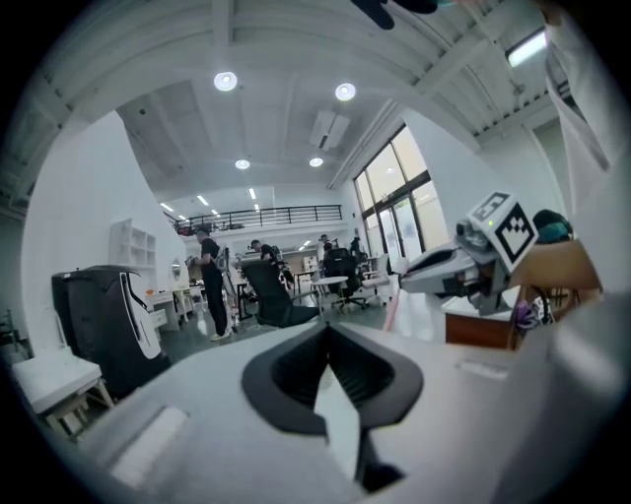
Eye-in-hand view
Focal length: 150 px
(1) Distance from the point at (422, 130) to the point at (279, 308) in centimetres? Roughly is fine.
Solution: 459cm
(2) Given 340cm, is the point at (349, 253) nearer the camera than that?
Solution: yes
(3) Give the depth of the point at (422, 130) relative to the camera. (in centimetres) Roughly is fine.
Solution: 257cm
(4) Is the point at (279, 308) at a shallower depth than the point at (195, 176)?
Solution: yes
(5) Is the point at (245, 154) nearer than 200cm to the camera or not?
Solution: no
